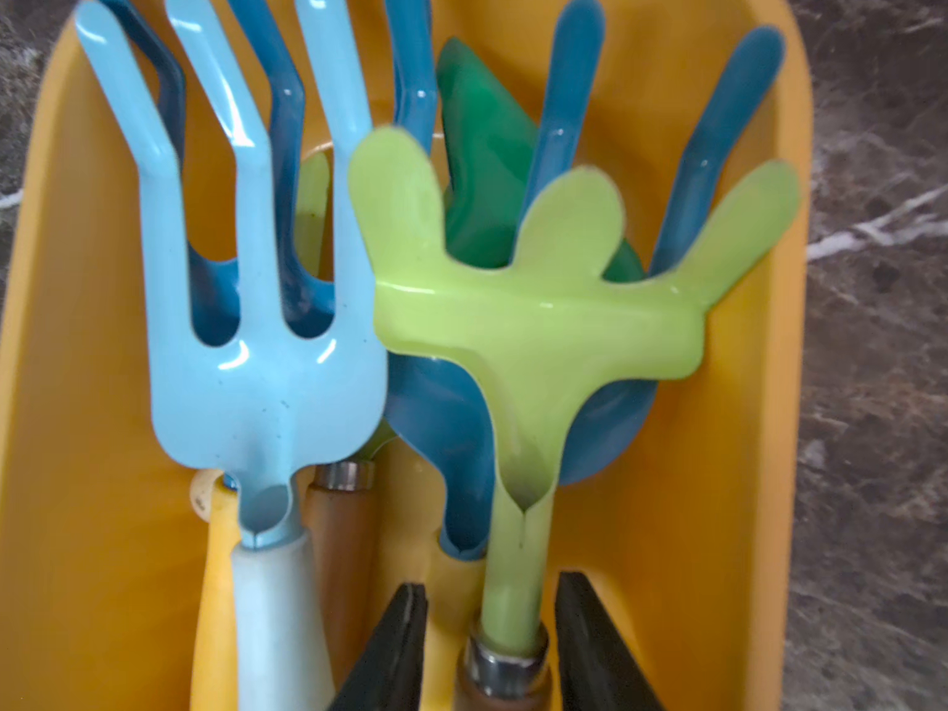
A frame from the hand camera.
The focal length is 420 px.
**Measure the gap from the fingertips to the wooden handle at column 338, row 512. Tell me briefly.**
The wooden handle at column 338, row 512 lies roughly 0.059 m from the fingertips.

